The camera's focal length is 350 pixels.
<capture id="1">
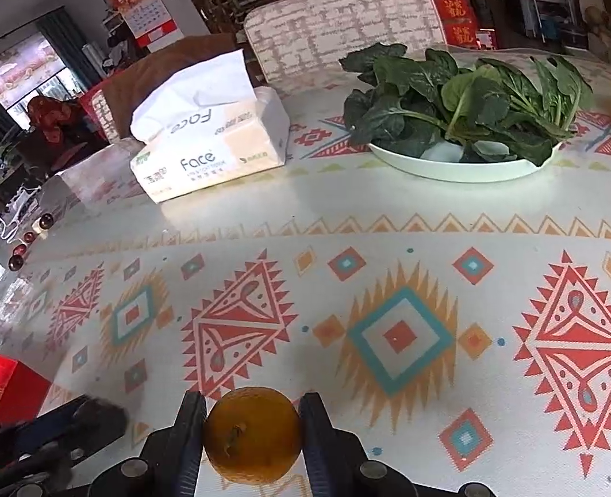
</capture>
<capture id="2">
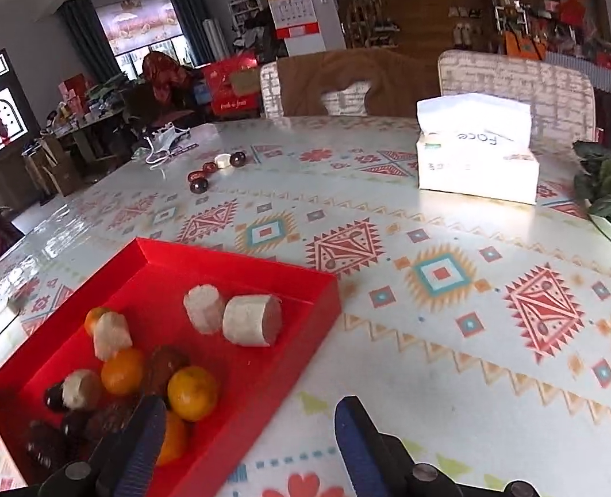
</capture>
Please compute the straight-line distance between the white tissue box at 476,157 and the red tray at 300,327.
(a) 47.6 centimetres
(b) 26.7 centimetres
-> b
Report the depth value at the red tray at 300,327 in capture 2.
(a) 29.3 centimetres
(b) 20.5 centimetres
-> b
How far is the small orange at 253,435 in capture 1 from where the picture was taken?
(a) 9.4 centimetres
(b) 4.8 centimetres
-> a
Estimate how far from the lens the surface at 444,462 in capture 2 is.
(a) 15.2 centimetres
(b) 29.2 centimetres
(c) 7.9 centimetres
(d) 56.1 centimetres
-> a
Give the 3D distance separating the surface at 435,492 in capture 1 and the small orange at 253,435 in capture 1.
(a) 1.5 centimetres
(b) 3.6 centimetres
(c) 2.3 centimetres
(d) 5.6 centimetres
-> d
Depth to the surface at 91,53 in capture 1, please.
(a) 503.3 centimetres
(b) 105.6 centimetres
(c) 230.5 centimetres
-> a
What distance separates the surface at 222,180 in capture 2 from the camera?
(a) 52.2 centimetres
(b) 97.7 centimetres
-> a
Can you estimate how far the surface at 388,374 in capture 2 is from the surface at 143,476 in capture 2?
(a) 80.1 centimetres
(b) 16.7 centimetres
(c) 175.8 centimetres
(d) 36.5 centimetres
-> b
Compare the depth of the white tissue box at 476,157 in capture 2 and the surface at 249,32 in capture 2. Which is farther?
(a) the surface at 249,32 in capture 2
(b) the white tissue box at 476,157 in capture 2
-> a
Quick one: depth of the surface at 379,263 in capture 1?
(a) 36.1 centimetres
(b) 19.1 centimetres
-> b
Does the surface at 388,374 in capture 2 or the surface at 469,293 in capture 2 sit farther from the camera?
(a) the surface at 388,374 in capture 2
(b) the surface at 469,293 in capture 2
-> b
